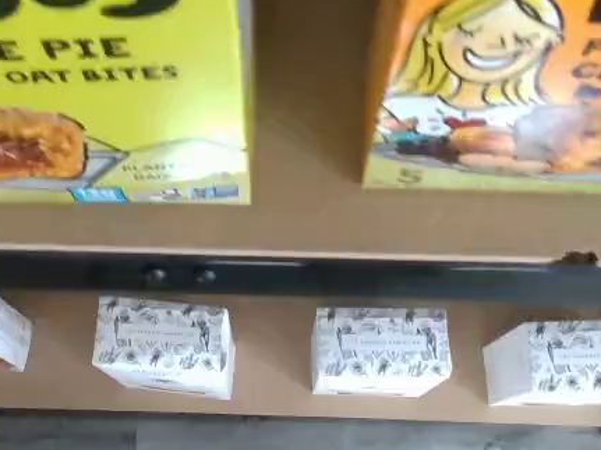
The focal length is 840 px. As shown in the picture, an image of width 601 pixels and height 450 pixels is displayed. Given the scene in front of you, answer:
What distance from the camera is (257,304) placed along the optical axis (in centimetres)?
97.9

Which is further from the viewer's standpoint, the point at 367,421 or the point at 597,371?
the point at 367,421

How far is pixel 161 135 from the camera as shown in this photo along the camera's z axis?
0.265 meters

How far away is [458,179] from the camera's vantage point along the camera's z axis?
1.011ft

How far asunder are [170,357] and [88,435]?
29.4cm

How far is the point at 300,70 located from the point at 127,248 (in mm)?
99

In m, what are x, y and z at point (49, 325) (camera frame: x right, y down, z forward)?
(-0.293, 0.117, 0.965)

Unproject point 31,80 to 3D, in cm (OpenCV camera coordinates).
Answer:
(-7.4, -4.0, 23.2)

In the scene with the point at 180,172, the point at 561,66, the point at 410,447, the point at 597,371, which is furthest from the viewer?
the point at 410,447

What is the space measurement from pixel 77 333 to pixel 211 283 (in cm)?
66.0

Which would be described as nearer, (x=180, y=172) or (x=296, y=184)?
(x=180, y=172)

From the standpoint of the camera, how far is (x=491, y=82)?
24.2cm

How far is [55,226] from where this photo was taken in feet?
1.041

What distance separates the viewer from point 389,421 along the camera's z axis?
1.002 meters

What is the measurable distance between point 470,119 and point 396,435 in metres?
0.788

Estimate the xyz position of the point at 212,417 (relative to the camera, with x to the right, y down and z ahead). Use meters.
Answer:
(-0.106, 0.233, 1.001)

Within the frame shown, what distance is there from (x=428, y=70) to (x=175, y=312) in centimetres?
57.6

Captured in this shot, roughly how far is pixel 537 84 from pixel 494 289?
0.134 metres

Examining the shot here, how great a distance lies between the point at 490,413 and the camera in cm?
94.0

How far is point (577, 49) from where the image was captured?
22.5 centimetres

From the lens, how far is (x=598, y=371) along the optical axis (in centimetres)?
76.6

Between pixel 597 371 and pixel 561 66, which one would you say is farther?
pixel 597 371

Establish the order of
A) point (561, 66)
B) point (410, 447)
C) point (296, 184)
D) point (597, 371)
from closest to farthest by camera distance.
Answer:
point (561, 66) → point (296, 184) → point (597, 371) → point (410, 447)
